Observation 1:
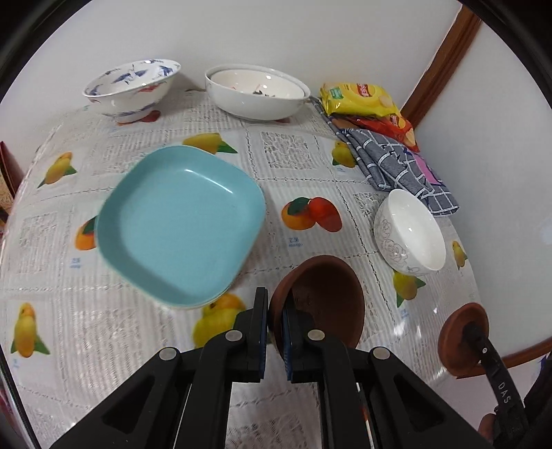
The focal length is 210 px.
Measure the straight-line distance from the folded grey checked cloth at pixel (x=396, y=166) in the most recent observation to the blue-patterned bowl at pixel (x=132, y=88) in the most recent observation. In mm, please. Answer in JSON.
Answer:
{"result_mm": 417}
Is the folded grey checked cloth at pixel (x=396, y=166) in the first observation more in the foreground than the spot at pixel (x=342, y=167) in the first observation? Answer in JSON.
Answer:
{"result": true}
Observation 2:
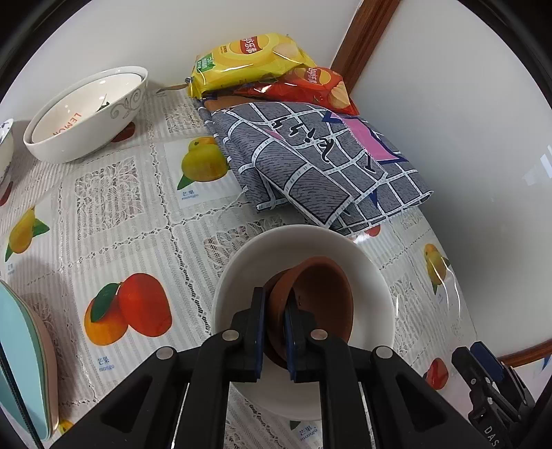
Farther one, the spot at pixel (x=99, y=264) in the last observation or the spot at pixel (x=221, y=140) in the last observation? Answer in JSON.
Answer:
{"result": "spot at pixel (x=221, y=140) in the last observation"}
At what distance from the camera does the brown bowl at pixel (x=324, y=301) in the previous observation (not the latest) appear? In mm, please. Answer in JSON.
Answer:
{"result_mm": 133}
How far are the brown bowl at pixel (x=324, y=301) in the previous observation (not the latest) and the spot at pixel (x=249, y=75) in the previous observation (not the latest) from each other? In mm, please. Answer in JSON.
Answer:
{"result_mm": 455}
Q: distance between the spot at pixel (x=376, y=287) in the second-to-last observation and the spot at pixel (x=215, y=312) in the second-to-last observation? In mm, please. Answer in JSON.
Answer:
{"result_mm": 189}
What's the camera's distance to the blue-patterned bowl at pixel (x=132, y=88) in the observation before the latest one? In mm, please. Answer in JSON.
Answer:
{"result_mm": 189}
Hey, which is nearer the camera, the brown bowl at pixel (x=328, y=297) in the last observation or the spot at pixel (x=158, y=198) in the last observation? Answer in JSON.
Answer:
{"result": "brown bowl at pixel (x=328, y=297) in the last observation"}
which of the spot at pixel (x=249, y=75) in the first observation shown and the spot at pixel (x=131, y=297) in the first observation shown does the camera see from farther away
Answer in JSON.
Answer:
{"result": "spot at pixel (x=249, y=75) in the first observation shown"}
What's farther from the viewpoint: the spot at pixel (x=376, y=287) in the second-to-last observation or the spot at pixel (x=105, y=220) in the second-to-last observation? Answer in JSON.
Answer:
{"result": "spot at pixel (x=376, y=287) in the second-to-last observation"}
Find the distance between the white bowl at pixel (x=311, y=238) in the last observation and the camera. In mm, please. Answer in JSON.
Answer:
{"result_mm": 141}
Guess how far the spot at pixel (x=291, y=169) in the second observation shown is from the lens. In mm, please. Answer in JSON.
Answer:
{"result_mm": 159}
